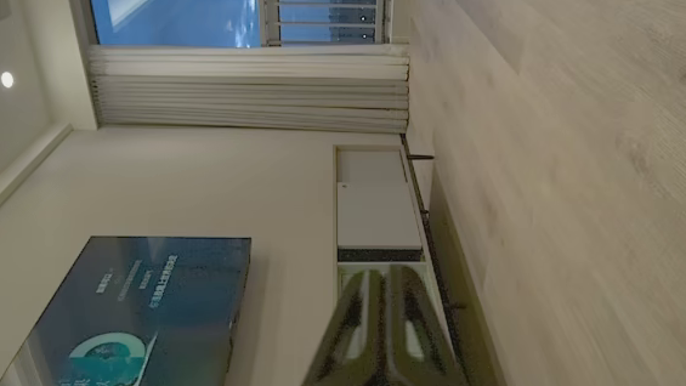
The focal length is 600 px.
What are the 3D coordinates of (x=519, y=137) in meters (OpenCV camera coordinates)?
(0.495, -0.153, 1.665)

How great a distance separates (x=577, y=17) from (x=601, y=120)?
0.887ft

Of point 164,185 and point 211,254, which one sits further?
point 164,185

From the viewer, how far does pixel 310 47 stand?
4156mm

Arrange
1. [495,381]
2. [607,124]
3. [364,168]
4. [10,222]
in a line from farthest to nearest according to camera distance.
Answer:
[10,222] → [364,168] → [495,381] → [607,124]

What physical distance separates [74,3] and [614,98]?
3891 millimetres

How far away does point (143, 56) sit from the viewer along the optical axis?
4.223 m

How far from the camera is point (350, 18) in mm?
4283

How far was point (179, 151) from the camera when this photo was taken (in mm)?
3917

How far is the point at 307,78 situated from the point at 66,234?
177.1cm

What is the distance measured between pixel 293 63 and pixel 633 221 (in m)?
3.292

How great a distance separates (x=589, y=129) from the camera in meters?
1.201

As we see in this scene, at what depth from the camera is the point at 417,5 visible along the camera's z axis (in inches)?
147.30

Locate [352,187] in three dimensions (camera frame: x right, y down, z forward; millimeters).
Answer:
(47, -20, 2627)

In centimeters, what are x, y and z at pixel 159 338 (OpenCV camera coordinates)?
(-66.2, 53.1, 224.7)

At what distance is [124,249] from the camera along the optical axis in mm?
2749

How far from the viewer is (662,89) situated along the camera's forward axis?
92.7 centimetres

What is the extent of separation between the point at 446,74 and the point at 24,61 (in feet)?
9.382

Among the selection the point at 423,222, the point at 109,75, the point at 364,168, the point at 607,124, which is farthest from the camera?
the point at 109,75

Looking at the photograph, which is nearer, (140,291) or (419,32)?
(140,291)

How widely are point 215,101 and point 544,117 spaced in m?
3.017

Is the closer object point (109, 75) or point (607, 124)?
point (607, 124)

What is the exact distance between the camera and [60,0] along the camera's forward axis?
3.995 m
